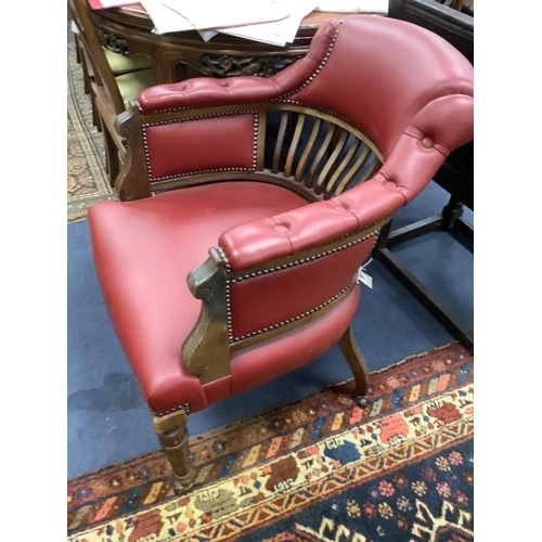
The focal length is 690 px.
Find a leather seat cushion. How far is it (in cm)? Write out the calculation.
Position in the image: (163, 270)
Edge pixels: (143, 394), (197, 188)
Apparent size = sqrt((197 - 143)**2 + (394 - 188)**2) = 213 px
Actual size ~ 39.1 cm
Depth = focal length * actual size / apparent size = 690 * 39.1 / 213 = 126.7 cm
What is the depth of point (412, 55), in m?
1.22
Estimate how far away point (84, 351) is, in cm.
160.3
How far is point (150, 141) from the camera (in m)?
1.36
